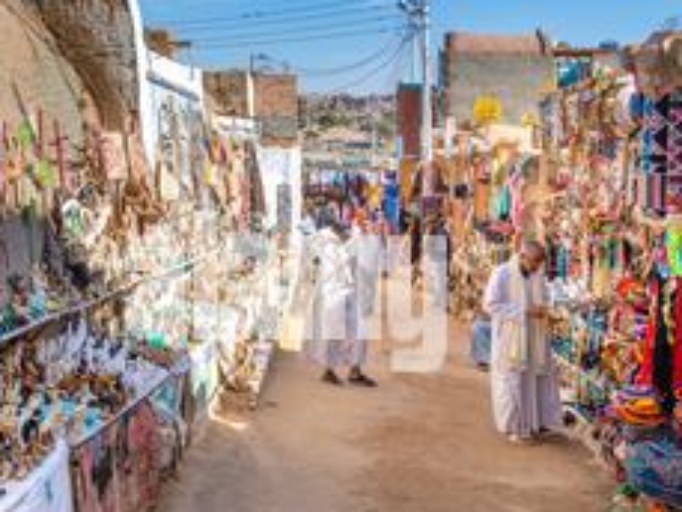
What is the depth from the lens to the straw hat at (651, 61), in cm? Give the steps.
Edges: (654, 34), (654, 95)
Actual size parallel to the image plane ≈ 36.4 cm
Size in the image = 95 - 34 = 61 px
Focal length ≈ 1180 px
Distance = focal length * actual size / size in the image = 1180 * 36.4 / 61 = 704.1 cm
